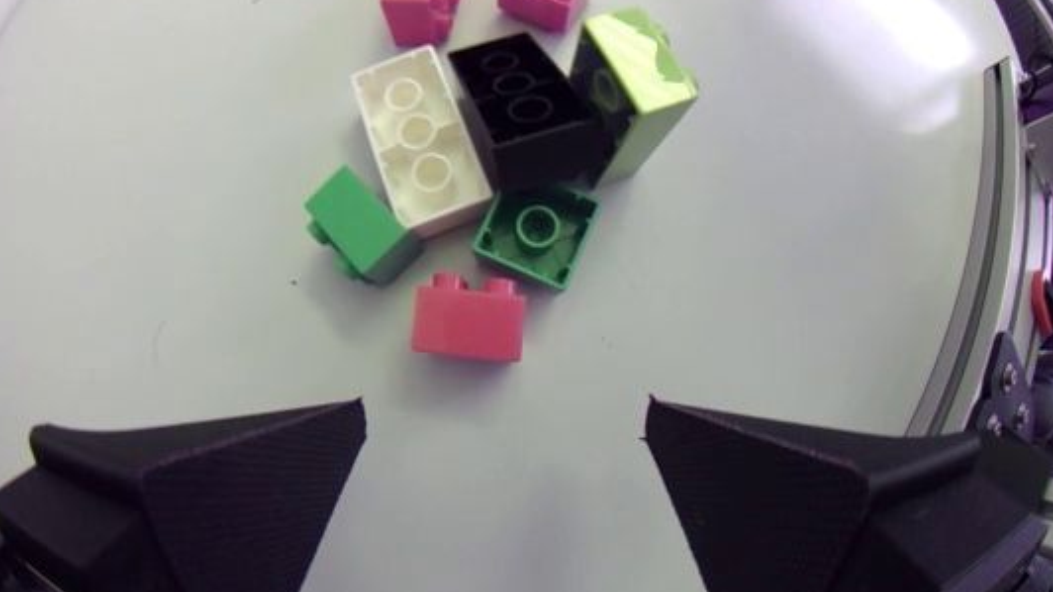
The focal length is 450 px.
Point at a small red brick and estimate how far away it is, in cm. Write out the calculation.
Location: (470, 313)
Edge pixels: (413, 311), (524, 323)
Apparent size = sqrt((524 - 413)^2 + (323 - 311)^2) = 112 px
Actual size ≈ 3.2 cm
Depth = focal length * actual size / apparent size = 450 * 3.2 / 112 = 12.9 cm
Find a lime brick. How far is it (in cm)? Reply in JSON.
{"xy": [638, 88], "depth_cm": 9.8}
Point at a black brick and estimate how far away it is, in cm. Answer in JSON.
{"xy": [523, 103], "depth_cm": 12.7}
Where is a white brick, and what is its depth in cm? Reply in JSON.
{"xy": [412, 135], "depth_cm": 14.1}
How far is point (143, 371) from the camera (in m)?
0.16
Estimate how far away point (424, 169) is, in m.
0.14
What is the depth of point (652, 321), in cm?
15.8
